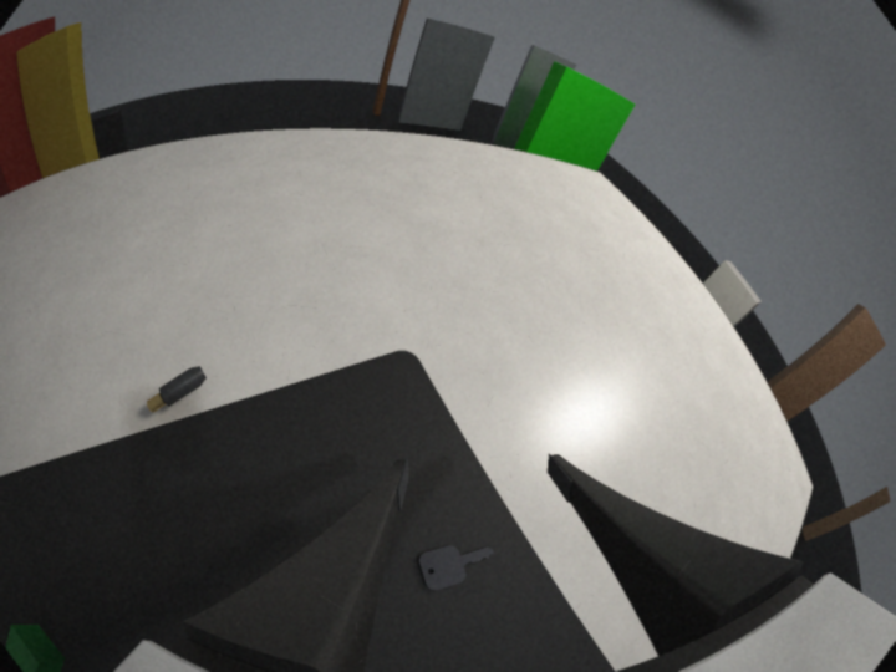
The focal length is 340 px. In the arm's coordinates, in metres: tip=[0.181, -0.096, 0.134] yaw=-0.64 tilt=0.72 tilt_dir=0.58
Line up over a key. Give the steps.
Key: at (447, 565)
Where the gripper would land, going straight down: (443, 490)
Error right in the picture ≈ 0.001 m
Error up in the picture ≈ -0.049 m
Picture right, in the arm's axes = (cos(yaw), sin(yaw)) = (cos(-0.64), sin(-0.64)) = (0.802, -0.597)
Picture up, in the arm's axes = (-sin(yaw), cos(yaw)) = (0.597, 0.802)
Move = error right × picture right + error up × picture up = 0.001 × (0.802, -0.597) + (-0.049) × (0.597, 0.802) = (-0.028, -0.040) m
Goal = tip + move = (0.181, -0.096) + (-0.028, -0.040) = (0.153, -0.136) m
Distance to move = √((-0.028)² + (-0.040)²) = 0.049 m
Lined up before moving (within 0.02 m)? 0.049 ≥ 0.02, so no
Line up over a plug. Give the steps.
Plug: at (177, 388)
Where the gripper would land, going straight down: (443, 490)
Error right in the picture ≈ -0.187 m
Error up in the picture ≈ 0.037 m
Picture right, in the arm's axes = (cos(yaw), sin(yaw)) = (cos(-0.64), sin(-0.64)) = (0.802, -0.597)
Picture up, in the arm's axes = (-sin(yaw), cos(yaw)) = (0.597, 0.802)
Move = error right × picture right + error up × picture up = -0.187 × (0.802, -0.597) + 0.037 × (0.597, 0.802) = (-0.128, 0.141) m
Goal = tip + move = (0.181, -0.096) + (-0.128, 0.141) = (0.053, 0.045) m
Distance to move = √((-0.128)² + 0.141²) = 0.190 m
Lined up before moving (within 0.02 m)? 0.190 ≥ 0.02, so no
